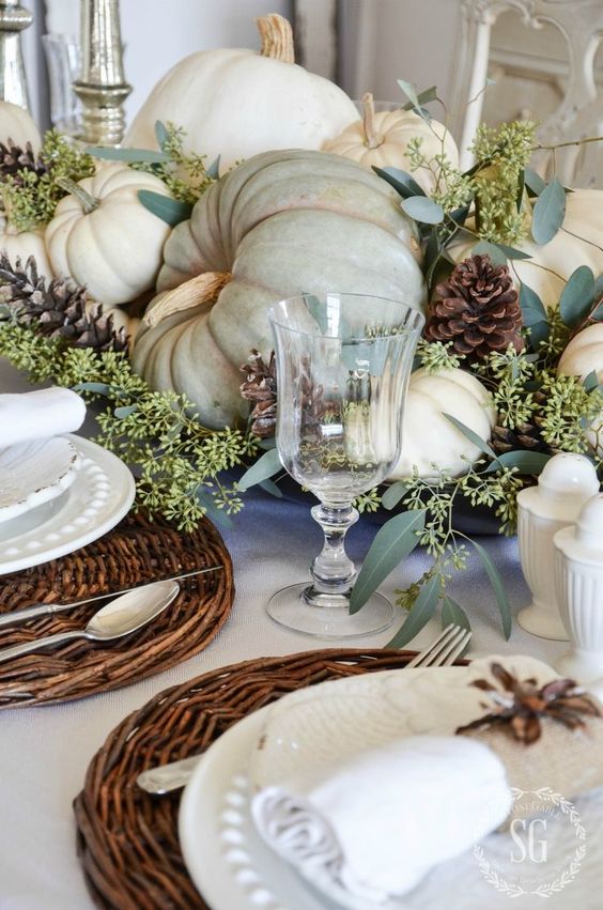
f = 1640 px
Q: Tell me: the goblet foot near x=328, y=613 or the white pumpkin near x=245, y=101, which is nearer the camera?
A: That would be the goblet foot.
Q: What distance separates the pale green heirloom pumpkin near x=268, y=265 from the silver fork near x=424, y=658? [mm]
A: I'd say 321 millimeters.
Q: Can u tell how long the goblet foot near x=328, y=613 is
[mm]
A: Probably 65 millimeters.
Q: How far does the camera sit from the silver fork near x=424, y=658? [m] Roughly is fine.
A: Depth: 0.76 meters.
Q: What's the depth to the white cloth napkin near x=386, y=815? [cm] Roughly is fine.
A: Approximately 59 centimeters.
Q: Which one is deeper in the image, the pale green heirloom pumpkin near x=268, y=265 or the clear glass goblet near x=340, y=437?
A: Farther: the pale green heirloom pumpkin
